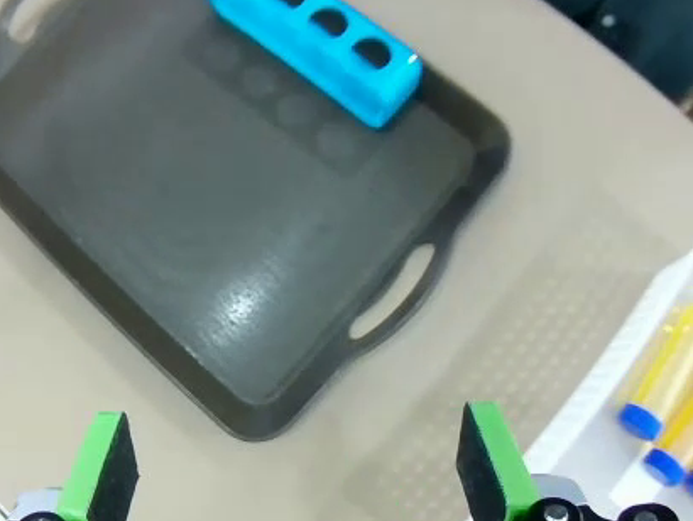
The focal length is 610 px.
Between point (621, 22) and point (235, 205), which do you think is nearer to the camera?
point (235, 205)

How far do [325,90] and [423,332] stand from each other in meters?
0.19

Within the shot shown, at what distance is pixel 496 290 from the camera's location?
0.43 m

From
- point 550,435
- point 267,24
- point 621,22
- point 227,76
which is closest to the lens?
point 550,435

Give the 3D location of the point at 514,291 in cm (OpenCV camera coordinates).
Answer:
(12.2, 2.3, 43.3)

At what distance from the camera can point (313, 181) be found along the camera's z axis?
438mm

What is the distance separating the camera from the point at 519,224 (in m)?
0.44

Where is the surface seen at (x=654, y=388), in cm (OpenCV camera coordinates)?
(22.1, 9.1, 39.5)

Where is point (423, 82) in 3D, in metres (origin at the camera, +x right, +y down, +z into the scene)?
(0.058, -0.130, 0.435)

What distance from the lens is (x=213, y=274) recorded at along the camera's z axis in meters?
0.43

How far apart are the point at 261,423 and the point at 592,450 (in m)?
0.24

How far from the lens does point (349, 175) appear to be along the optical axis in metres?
0.44

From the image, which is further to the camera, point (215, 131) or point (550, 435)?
point (215, 131)

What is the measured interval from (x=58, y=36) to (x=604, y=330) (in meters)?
0.50

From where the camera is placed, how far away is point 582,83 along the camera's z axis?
46.1 cm

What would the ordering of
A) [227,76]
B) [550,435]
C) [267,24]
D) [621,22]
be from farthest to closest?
[621,22]
[227,76]
[267,24]
[550,435]

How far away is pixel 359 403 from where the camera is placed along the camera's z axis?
419 millimetres

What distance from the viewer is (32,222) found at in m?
0.41

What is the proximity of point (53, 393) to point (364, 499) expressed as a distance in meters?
0.24

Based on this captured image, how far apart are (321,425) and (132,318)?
151 millimetres

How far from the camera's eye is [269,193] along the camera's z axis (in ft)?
1.43

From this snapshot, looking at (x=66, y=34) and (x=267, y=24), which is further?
(x=66, y=34)

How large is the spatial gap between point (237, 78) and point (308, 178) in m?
0.10
